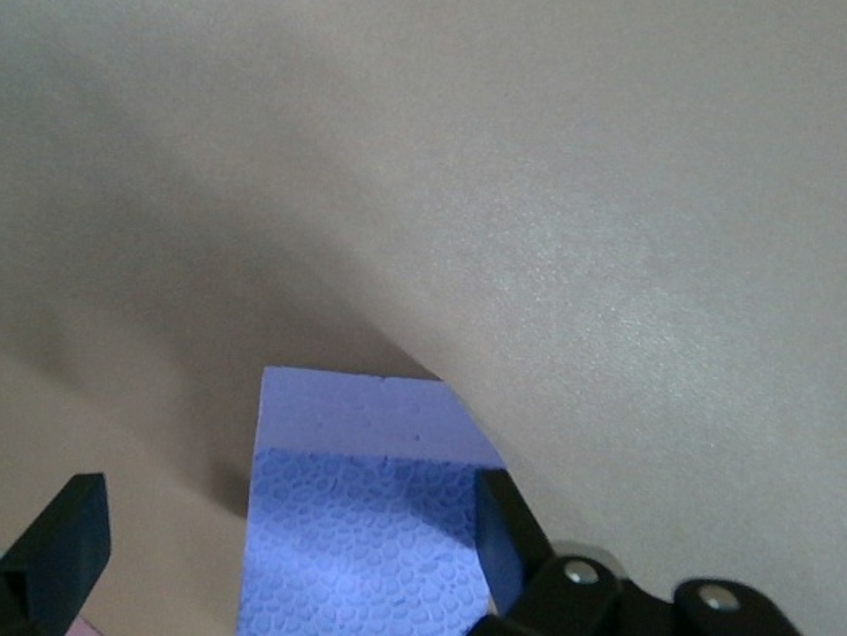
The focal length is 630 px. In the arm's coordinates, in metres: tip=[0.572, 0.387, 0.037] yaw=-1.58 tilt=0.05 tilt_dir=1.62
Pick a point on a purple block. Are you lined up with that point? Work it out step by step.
Purple block: at (370, 507)
Spot straight below the gripper: (292, 478)
Offset right in the picture ≈ 0.020 m
Offset up in the picture ≈ 0.002 m
Picture right, in the arm's axes = (cos(yaw), sin(yaw)) = (cos(-1.58), sin(-1.58)) = (-0.009, -1.000)
Picture up, in the arm's axes = (-sin(yaw), cos(yaw)) = (1.000, -0.009)
Move = offset right * picture right + offset up * picture up = 0.020 * (-0.009, -1.000) + 0.002 * (1.000, -0.009) = (0.002, -0.020) m
Target = tip + move = (0.572, 0.387) + (0.002, -0.020) = (0.574, 0.367) m
Distance to move = sqrt(0.002^2 + (-0.020)^2) = 0.02010 m
Lined up (within 0.02 m)? 0.02010 >= 0.02, so no
